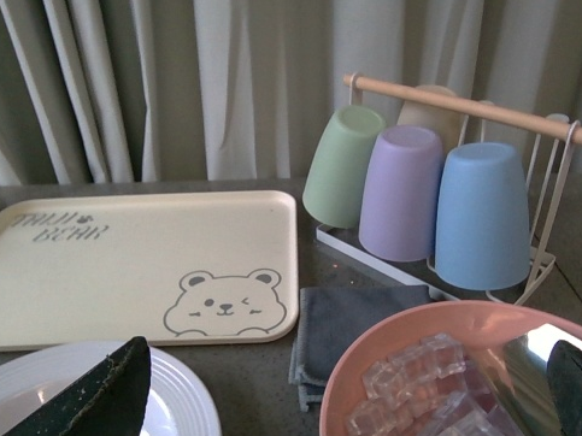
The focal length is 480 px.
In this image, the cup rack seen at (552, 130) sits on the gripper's right.
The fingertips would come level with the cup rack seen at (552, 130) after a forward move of 30 cm.
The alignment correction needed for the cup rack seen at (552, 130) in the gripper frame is 18 cm right and 4 cm down.
